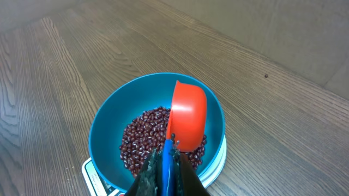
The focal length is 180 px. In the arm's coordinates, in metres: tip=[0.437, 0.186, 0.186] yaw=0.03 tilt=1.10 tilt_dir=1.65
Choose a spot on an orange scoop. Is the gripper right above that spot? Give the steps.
Orange scoop: pixel (189, 114)
Where the gripper would land: (172, 161)
Error right in the picture ≈ 0.009 m
Error up in the picture ≈ 0.044 m
Picture right, in the arm's axes = (cos(yaw), sin(yaw)) = (cos(0.03), sin(0.03)) = (1.000, 0.030)
Picture up, in the arm's axes = (-sin(yaw), cos(yaw)) = (-0.030, 1.000)
Move = error right * picture right + error up * picture up = 0.009 * (1.000, 0.030) + 0.044 * (-0.030, 1.000) = (0.008, 0.044) m
Target = tip + move = (0.437, 0.186) + (0.008, 0.044) = (0.445, 0.230) m
Distance to move = sqrt(0.008^2 + 0.044^2) = 0.045 m
Lined up (within 0.02 m)? 0.045 >= 0.02, so no
